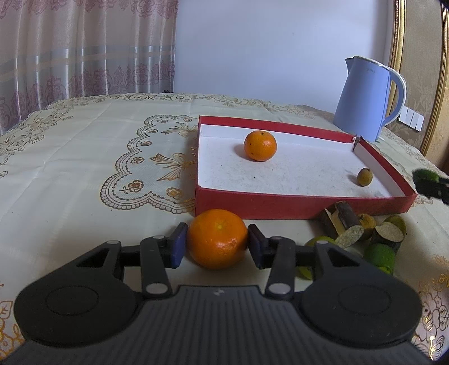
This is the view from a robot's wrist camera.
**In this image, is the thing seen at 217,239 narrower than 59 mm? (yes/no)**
yes

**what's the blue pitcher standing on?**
the patterned tablecloth

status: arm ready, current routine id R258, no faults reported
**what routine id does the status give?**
the routine id is R258.

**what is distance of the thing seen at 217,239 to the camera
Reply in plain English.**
That's 127 mm.

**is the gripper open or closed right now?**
partly closed, around an orange fruit

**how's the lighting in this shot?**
bright and fairly even

